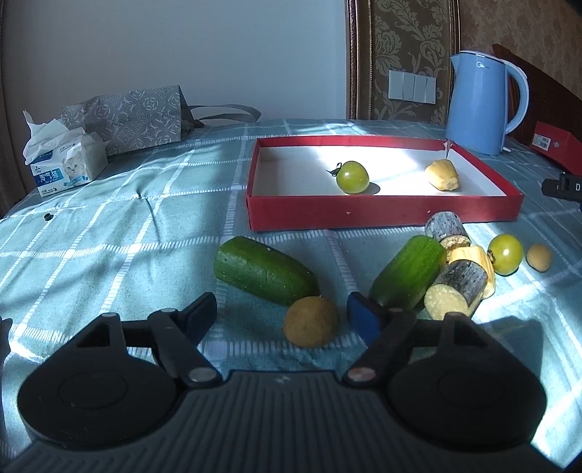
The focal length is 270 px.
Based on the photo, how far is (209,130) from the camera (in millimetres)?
573

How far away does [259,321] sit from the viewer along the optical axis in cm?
16.0

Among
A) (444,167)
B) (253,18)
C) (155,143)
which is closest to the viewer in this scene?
(444,167)

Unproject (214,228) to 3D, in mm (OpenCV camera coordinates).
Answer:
(-63, -2, 243)

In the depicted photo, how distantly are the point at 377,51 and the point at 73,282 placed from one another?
83.3cm

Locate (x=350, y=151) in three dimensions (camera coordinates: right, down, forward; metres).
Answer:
(0.098, -0.116, 0.376)

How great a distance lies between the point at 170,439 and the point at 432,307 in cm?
15.2

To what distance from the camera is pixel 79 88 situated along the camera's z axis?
61.0cm

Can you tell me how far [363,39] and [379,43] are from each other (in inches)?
2.12

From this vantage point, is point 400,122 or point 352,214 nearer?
point 352,214

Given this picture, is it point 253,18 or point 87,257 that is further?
point 253,18

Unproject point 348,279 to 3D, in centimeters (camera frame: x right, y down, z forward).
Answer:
(4.6, 3.4, 18.6)

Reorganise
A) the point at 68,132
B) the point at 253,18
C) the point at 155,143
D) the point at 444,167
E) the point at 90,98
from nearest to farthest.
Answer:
the point at 444,167 < the point at 68,132 < the point at 155,143 < the point at 253,18 < the point at 90,98

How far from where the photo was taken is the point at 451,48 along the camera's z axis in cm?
59.9

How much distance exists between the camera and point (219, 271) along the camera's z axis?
0.178m

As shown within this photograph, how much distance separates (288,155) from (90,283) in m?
0.297

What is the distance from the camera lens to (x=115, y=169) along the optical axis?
1.373 feet

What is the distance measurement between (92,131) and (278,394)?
0.589 m

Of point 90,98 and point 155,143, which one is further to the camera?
point 90,98

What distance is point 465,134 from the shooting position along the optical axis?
0.479 metres

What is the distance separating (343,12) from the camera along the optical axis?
1.812 feet

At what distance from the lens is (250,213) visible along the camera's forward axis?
224 millimetres

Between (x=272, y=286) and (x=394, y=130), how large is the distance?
54.8 centimetres
